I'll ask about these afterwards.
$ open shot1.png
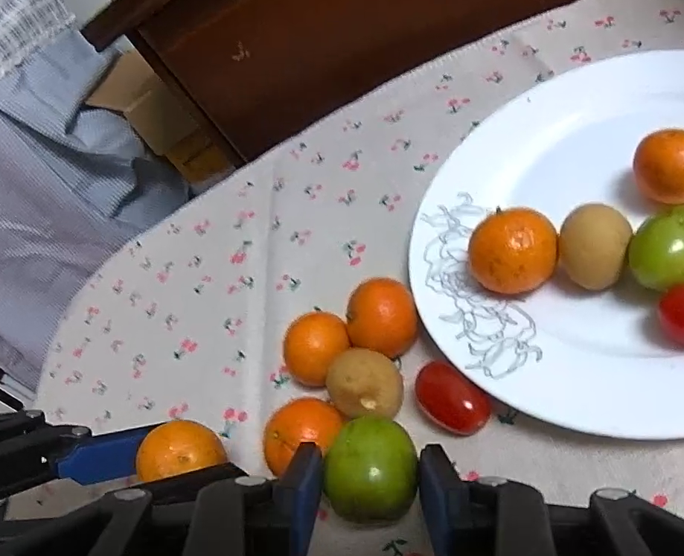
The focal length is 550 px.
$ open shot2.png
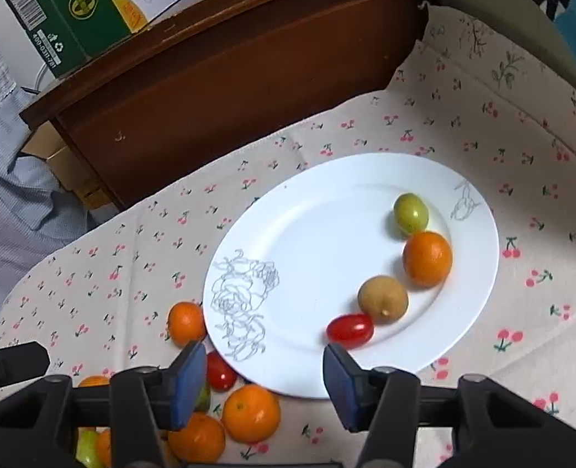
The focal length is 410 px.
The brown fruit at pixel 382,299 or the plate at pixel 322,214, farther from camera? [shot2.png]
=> the plate
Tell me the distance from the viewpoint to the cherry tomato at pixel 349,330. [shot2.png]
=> about 21.7 cm
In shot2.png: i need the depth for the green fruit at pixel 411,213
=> about 25.6 cm
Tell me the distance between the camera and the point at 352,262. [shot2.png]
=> about 27.3 cm
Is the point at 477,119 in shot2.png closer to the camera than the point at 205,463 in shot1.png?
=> no
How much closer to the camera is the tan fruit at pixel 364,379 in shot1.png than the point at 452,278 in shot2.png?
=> 3.8 cm
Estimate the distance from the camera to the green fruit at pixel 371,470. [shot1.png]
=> about 13.0 cm
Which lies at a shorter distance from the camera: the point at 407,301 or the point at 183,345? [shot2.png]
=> the point at 407,301
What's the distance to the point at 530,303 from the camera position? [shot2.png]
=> about 20.1 cm
